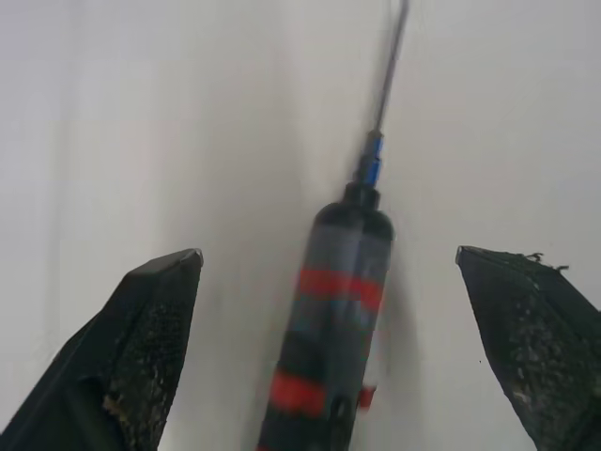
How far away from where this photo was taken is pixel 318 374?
0.110 meters

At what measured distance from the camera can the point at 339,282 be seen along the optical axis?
0.116 m

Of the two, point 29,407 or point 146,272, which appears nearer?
point 29,407

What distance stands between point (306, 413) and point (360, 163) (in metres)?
0.086

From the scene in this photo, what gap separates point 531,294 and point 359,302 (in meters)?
0.053

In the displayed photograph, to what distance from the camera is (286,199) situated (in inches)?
5.64

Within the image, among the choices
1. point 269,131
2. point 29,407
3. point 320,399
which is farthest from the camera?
point 269,131

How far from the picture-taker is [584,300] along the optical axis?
6.6 cm

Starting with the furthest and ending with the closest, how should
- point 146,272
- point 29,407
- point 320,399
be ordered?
point 320,399, point 146,272, point 29,407

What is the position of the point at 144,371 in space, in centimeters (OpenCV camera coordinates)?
(-2.8, 2.6, 6.7)

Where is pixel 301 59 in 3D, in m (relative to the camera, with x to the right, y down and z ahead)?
(0.000, -0.070, 0.156)

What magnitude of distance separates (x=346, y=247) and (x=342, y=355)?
3.3 centimetres

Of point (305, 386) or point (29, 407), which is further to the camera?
point (305, 386)

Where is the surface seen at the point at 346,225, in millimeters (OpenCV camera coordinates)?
(15, 0, 120)

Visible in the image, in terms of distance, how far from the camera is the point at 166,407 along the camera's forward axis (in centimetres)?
7.6

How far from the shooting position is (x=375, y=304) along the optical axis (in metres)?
0.119

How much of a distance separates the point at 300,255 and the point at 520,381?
80 millimetres

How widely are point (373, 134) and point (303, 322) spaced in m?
0.075

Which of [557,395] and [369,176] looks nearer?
[557,395]

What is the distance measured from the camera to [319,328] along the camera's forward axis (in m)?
0.113

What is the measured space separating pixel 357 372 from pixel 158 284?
0.232 ft

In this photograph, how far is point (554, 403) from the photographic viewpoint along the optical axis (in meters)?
0.065

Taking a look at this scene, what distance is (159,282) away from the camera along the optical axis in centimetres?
7.2
